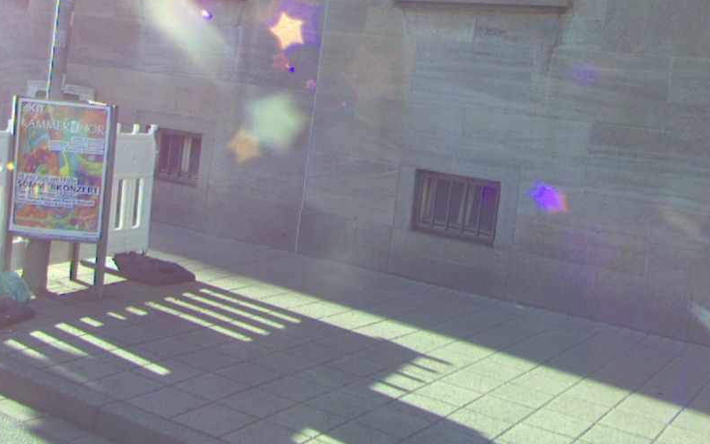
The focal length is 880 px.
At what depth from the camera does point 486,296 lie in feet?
24.3

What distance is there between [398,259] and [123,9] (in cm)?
436

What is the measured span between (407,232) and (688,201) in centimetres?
242

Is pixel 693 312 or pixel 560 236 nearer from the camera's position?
pixel 693 312

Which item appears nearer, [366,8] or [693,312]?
[693,312]

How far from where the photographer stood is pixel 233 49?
885cm

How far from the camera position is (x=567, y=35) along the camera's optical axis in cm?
697

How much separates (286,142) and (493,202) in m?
2.16

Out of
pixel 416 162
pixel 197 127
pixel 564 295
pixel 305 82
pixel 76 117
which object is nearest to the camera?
pixel 76 117

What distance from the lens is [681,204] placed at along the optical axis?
6.57 metres

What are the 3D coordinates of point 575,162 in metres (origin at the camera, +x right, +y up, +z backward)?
(1.76, 0.46, -6.98)

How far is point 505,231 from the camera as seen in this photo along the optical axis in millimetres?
7310

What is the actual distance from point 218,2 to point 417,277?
349 cm

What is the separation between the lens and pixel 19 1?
1063 cm

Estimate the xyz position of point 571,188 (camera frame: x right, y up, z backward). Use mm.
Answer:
(1737, 259, -7013)

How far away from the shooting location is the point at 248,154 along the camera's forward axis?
8776 mm

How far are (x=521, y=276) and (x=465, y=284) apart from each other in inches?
20.3

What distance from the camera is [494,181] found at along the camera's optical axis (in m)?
7.35

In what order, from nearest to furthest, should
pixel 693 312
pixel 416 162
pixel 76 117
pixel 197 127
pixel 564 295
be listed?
pixel 76 117 → pixel 693 312 → pixel 564 295 → pixel 416 162 → pixel 197 127

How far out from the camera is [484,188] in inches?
298

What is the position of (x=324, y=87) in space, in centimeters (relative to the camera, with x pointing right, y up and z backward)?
(-29, 122, -825)

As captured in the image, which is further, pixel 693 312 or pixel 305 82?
pixel 305 82

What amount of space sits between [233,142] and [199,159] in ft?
2.03
